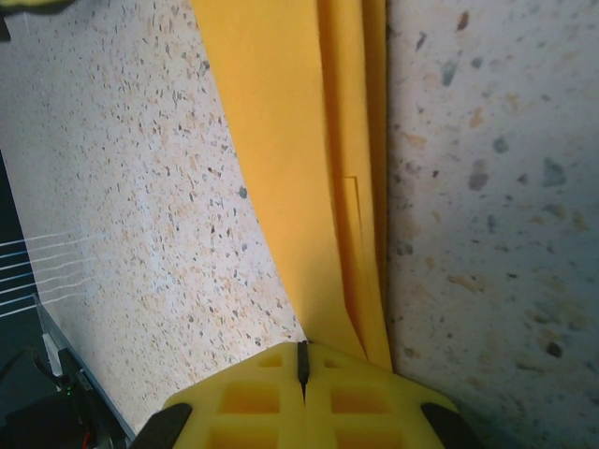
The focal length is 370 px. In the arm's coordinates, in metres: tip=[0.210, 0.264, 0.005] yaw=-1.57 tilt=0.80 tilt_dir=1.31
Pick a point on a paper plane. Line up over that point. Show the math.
Paper plane: at (299, 140)
Spot straight below the gripper: (314, 359)
Gap right in the picture ≈ 0.001 m
Gap up in the picture ≈ 0.056 m
Picture right, in the arm's axes = (cos(yaw), sin(yaw)) = (cos(-1.57), sin(-1.57)) = (0.001, -1.000)
Picture up, in the arm's axes = (-sin(yaw), cos(yaw)) = (1.000, 0.001)
Move = gap right × picture right + gap up × picture up = 0.001 × (0.001, -1.000) + 0.056 × (1.000, 0.001) = (0.056, -0.001) m
New position = tip + move = (0.210, 0.264) + (0.056, -0.001) = (0.266, 0.263) m
Distance to move = √(0.056² + (-0.001)²) = 0.056 m
Lined up to begin with (within 0.02 m)? 0.056 ≥ 0.02, so no
